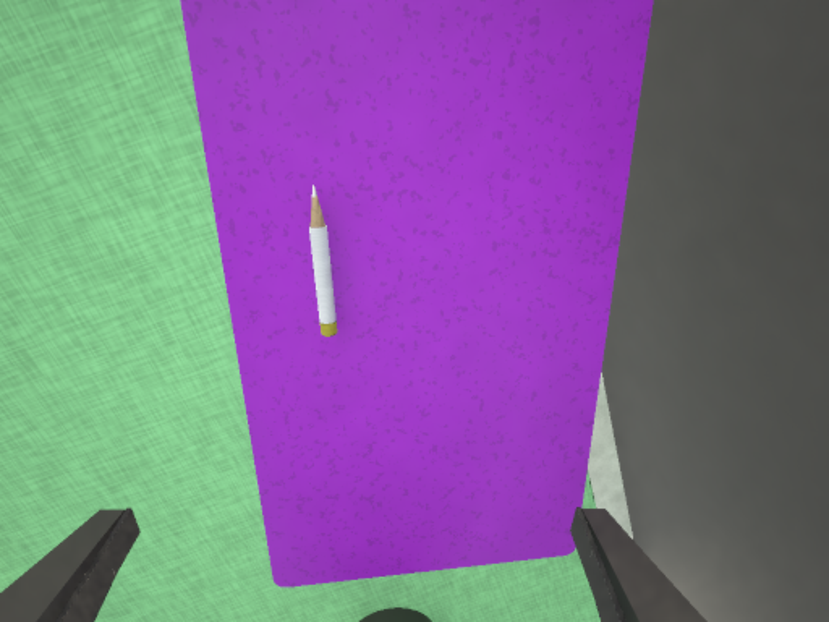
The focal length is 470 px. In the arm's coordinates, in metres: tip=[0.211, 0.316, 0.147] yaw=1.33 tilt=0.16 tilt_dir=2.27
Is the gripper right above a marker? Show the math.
Marker: at (323, 269)
Spot straight below the gripper: (355, 267)
Offset right in the image ~ -0.021 m
Offset up in the image ~ 0.002 m
Image right, in the arm's axes = (cos(yaw), sin(yaw)) = (cos(1.33), sin(1.33)) = (0.238, 0.971)
Image up, in the arm's axes = (-sin(yaw), cos(yaw)) = (-0.971, 0.238)
Move = offset right * image right + offset up * image up = -0.021 * (0.238, 0.971) + 0.002 * (-0.971, 0.238) = (-0.007, -0.020) m
New position = tip + move = (0.211, 0.316) + (-0.007, -0.020) = (0.204, 0.296) m
Length of the move = sqrt((-0.007)**2 + (-0.020)**2) = 0.021 m
Lined up (within 0.02 m)? 0.021 >= 0.02, so no
